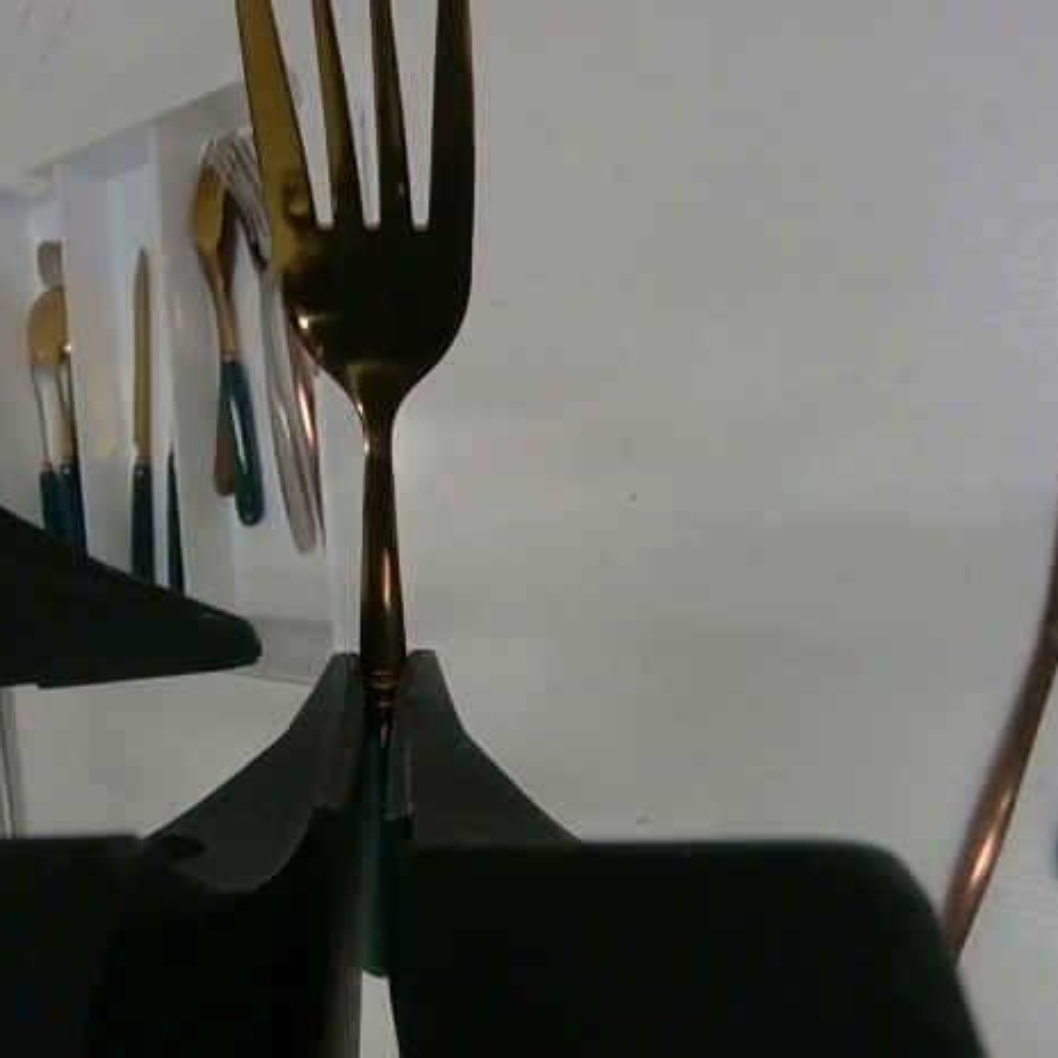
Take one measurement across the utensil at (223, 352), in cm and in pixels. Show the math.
Actual size ≈ 17.2 cm
Edge pixels: (202, 170), (243, 523)
Size in the image = √((243 - 202)² + (523 - 170)²) = 355 px
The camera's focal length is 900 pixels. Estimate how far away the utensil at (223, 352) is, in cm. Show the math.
Depth = focal length × actual size / size in the image = 900 × 17.2 / 355 = 43.6 cm
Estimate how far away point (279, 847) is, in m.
0.073
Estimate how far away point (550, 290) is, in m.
0.352
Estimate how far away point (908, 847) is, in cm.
30.0
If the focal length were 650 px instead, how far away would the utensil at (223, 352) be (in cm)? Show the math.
Depth = focal length × actual size / size in the image = 650 × 17.2 / 355 = 31.5 cm
